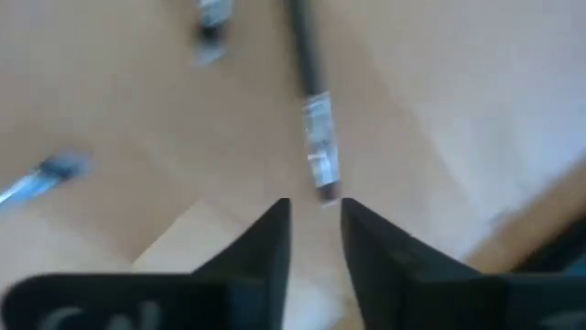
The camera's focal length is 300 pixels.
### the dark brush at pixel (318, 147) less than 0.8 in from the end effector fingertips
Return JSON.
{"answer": false}

